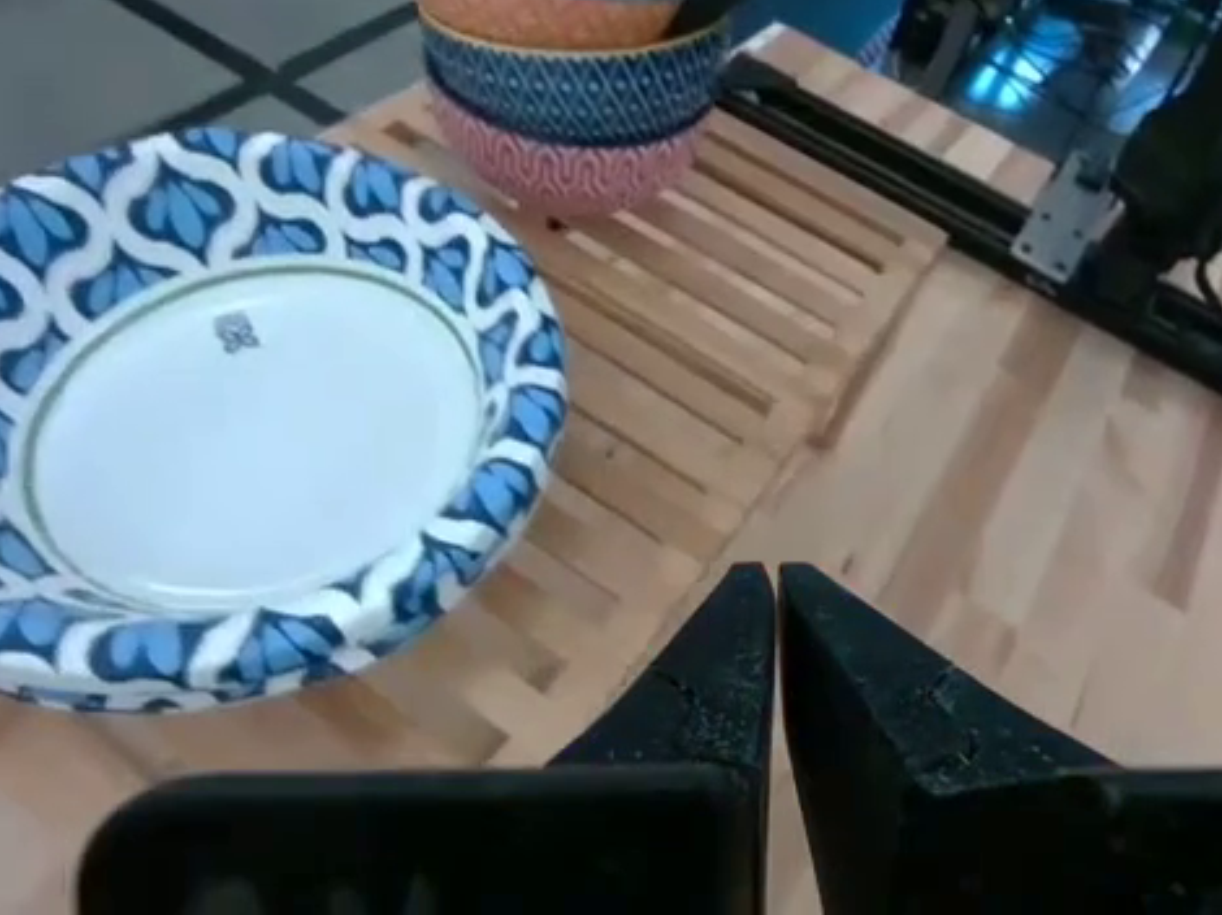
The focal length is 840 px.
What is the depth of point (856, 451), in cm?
54.9
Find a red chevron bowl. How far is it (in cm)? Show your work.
Location: (565, 178)
Endpoints: (452, 145), (681, 174)
Size in the image = sqrt((681 - 452)^2 + (174 - 145)^2) = 231 px
Actual size ≈ 9.2 cm
Depth = focal length * actual size / size in the image = 840 * 9.2 / 231 = 33.5 cm
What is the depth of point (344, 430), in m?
0.269
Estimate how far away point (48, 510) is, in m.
0.232
